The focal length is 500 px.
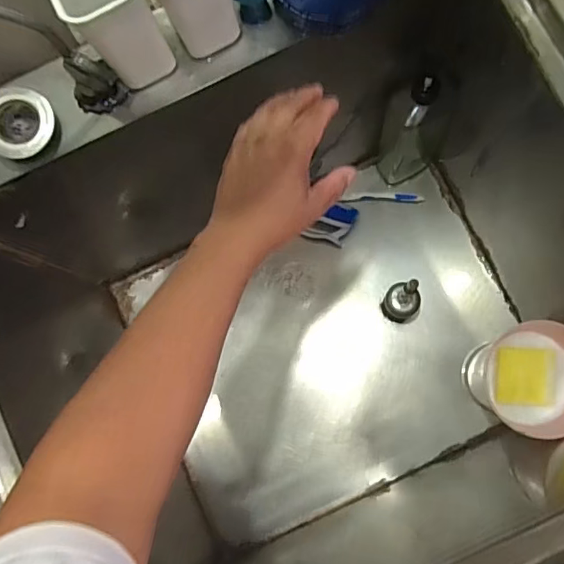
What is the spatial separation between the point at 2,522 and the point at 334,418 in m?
0.618

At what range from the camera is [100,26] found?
45.7 centimetres

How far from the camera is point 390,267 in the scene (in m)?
0.873

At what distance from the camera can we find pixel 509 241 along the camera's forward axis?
0.907m

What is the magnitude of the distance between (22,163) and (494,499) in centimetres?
83.5

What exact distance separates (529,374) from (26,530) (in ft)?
2.047

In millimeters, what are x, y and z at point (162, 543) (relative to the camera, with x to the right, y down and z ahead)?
(-186, 418, 779)

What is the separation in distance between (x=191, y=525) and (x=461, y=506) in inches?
17.83

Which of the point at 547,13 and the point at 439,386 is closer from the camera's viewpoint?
the point at 547,13

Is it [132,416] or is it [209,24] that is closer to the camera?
[132,416]

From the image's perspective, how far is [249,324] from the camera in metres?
0.884

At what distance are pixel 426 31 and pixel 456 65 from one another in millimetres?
83

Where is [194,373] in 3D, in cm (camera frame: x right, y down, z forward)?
(-6.2, 6.8, 36.3)

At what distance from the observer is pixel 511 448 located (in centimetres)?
79.2

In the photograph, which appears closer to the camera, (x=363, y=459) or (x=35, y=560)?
(x=35, y=560)

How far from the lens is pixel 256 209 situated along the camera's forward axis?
0.392m

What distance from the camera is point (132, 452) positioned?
0.327 m

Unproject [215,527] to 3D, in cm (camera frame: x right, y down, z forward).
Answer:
(-11.0, 41.9, 82.6)

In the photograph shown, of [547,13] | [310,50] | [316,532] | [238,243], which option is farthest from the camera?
[310,50]

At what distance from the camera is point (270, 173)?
39.7cm

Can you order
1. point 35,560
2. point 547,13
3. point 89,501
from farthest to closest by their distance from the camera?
1. point 547,13
2. point 89,501
3. point 35,560

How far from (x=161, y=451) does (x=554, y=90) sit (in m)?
0.490

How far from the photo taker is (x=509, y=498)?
31.08 inches
